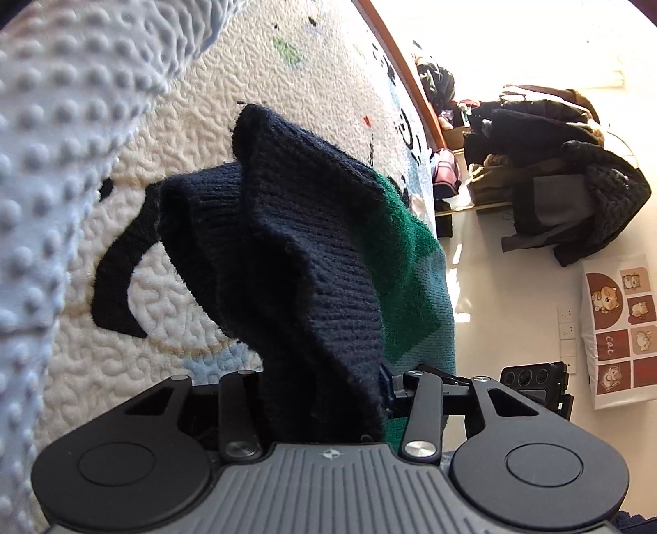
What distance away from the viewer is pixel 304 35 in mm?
330

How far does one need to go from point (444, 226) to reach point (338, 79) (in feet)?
4.39

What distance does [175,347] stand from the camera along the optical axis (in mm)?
158

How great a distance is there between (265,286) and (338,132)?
1.189 ft

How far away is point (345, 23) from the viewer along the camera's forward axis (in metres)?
0.48

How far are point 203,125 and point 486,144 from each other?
147.3cm

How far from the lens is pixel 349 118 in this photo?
0.41 metres

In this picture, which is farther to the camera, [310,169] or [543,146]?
[543,146]

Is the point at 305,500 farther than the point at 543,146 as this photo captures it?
No

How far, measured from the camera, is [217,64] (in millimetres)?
201

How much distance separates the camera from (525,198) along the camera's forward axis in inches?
44.89

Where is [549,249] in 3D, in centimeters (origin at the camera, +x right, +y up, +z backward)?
(112.2, 20.0, -130.1)

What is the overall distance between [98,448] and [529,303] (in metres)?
1.60

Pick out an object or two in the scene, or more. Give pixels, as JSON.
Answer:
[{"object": "cartoon bag", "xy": [616, 329]}, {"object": "pale blue dotted blanket", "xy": [53, 164]}]

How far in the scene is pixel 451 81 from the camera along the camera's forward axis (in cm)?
150.9

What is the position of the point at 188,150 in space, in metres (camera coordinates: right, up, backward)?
(-0.099, 0.095, -0.180)

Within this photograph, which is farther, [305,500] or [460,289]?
[460,289]

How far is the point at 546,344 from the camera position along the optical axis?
1170 millimetres
